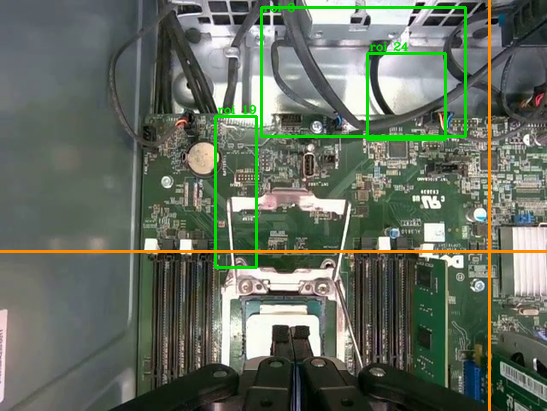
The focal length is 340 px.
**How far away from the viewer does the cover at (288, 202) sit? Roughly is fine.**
8 inches

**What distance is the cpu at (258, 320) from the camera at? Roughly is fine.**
8 inches

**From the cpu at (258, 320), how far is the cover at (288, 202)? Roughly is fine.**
3 inches

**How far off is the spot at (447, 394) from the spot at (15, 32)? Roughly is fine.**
7 inches

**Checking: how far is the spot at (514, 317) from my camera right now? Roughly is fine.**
8 inches

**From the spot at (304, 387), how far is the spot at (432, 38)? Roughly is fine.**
9 inches

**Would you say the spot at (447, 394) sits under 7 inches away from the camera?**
yes

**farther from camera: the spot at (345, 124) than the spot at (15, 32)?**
yes

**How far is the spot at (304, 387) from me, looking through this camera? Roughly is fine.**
4 inches

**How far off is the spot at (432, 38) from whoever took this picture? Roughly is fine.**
9 inches

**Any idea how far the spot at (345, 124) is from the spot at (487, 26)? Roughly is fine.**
5 inches

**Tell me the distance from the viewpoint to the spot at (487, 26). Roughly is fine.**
9 inches

